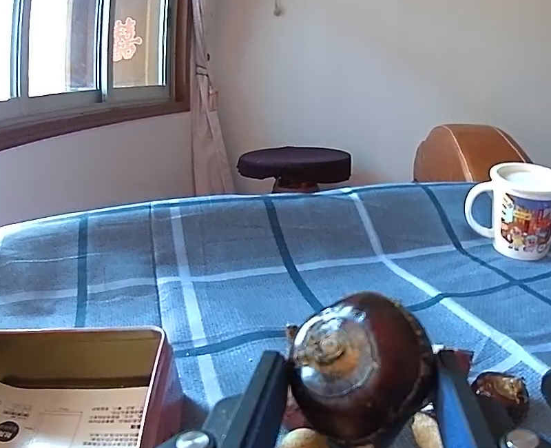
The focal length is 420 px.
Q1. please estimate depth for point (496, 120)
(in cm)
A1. Around 221.8 cm.

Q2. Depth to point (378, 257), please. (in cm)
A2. It's 44.1 cm away.

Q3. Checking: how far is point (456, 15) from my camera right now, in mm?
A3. Roughly 2102 mm from the viewpoint.

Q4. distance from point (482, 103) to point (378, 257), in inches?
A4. About 87.3 in apart.

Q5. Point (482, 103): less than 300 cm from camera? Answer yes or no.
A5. yes

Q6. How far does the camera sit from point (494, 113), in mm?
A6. 2207 mm from the camera.

